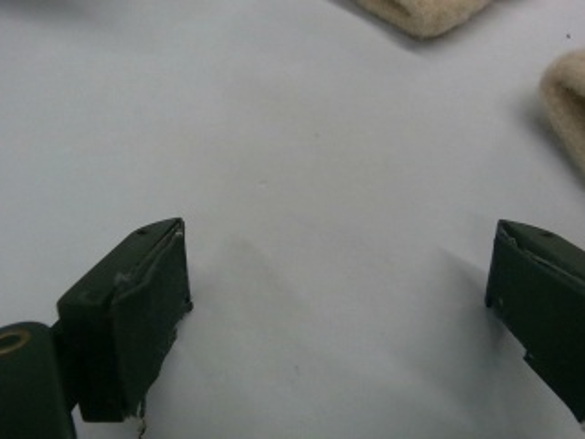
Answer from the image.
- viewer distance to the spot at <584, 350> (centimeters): 6.4
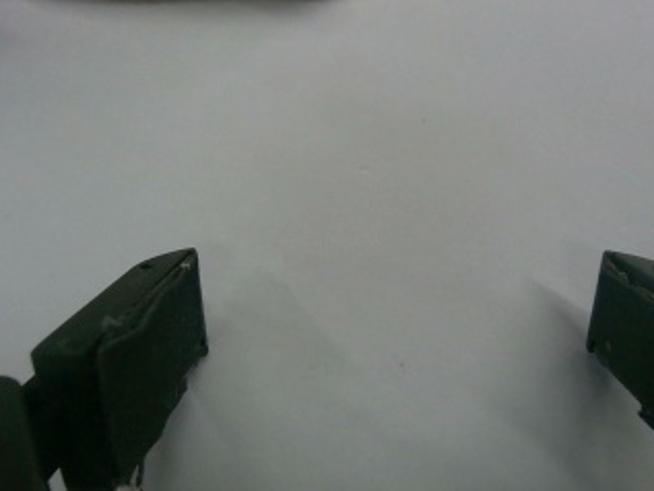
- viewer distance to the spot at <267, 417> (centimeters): 10.0
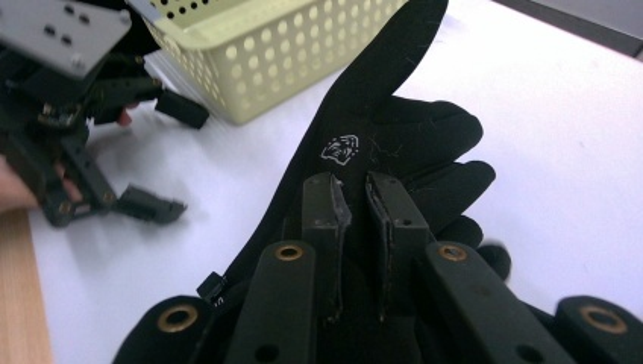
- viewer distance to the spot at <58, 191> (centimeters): 18.6
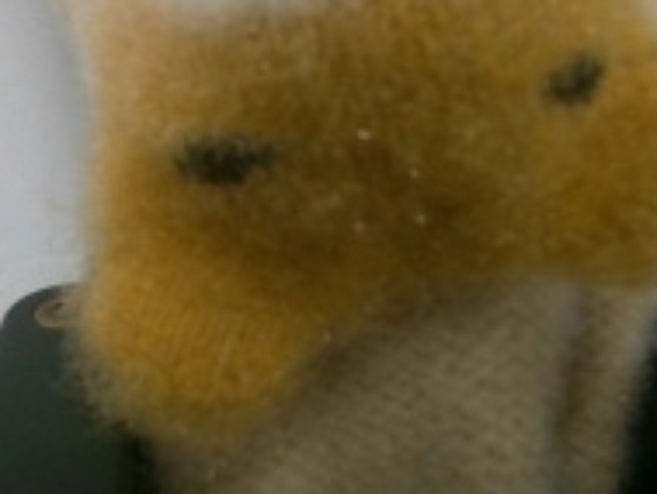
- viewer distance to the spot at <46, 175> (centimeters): 11.3
